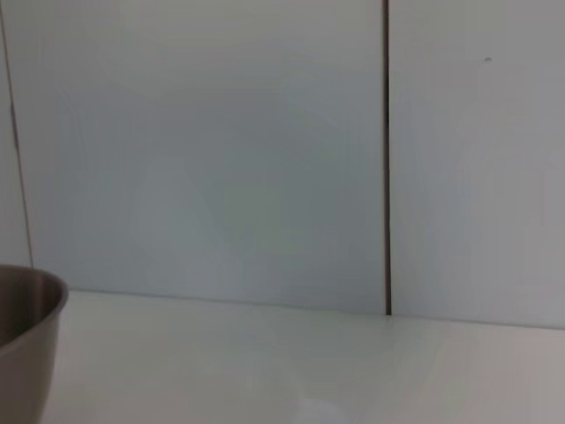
Input: What's the z-distance of the spot at pixel 109,301 from the camera? No need to be exact.
Output: approx. 54cm
Input: Estimate how far from the lens the spot at pixel 175,121 is. No need to be exact.
Output: approx. 50cm
Input: Check: the spot at pixel 548,351 nearer than 26cm to camera?
Output: no
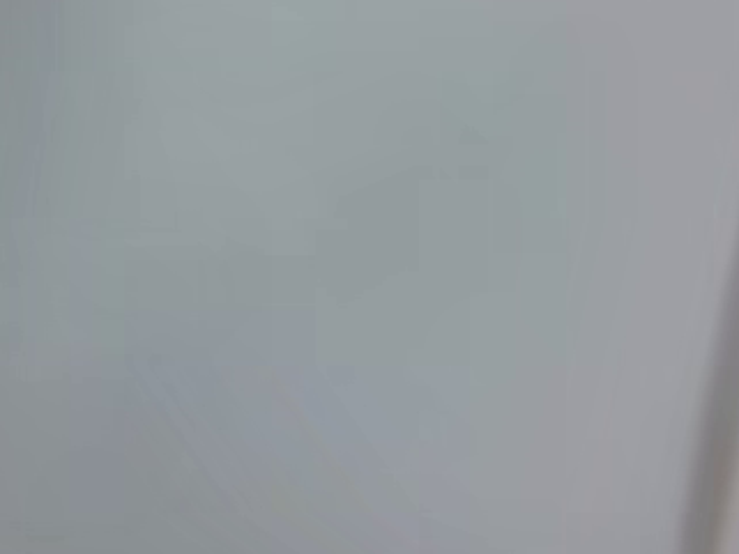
Input: What's the z-distance of the spot at pixel 592,391 from the camera? No need to be exact.
Output: approx. 42cm
Input: Estimate how far from the lens the spot at pixel 454,162 is. No need to be exact.
Output: approx. 44cm
Input: Check: the spot at pixel 134,72 nearer than 20cm to camera?
Output: no
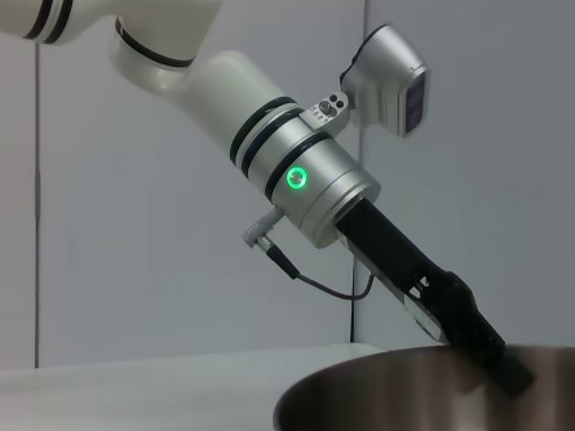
Input: What's the z-distance of the spot at pixel 56,297 from the camera? No need to be exact.
Output: approx. 84cm
Input: Estimate how far from the lens the spot at pixel 569,307 is. No need to be exact.
Output: approx. 72cm
Input: Check: the spot at pixel 359,283 nearer than 50cm to camera?
Output: no
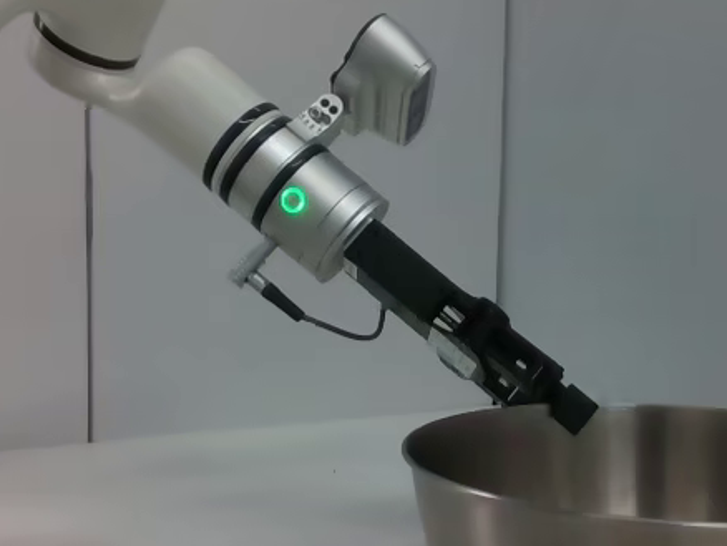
Input: What's the z-distance of the spot at pixel 714,289 from the camera? No need to be exact.
Output: approx. 76cm
Input: Estimate how far from the lens the spot at pixel 24,258 is. No need to be exact.
Output: approx. 83cm
Input: Check: the spot at pixel 668,497 nearer than 34cm to camera?
Output: no
